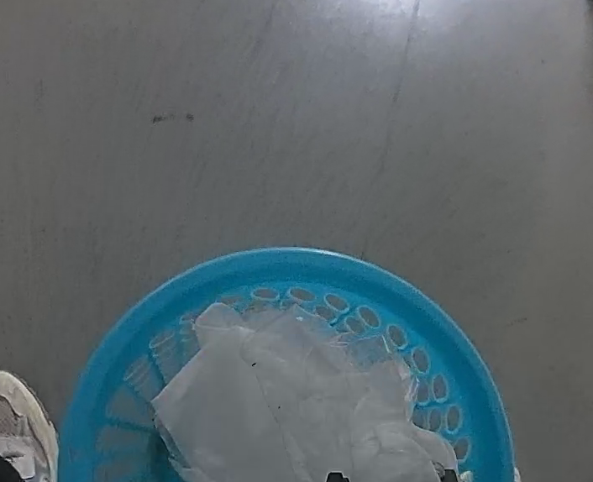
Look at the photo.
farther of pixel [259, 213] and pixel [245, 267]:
Pixel [259, 213].
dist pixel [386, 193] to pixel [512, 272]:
21 cm.
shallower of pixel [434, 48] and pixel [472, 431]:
Pixel [472, 431].
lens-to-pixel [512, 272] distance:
70 cm.
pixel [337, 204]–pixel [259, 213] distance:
10 cm.
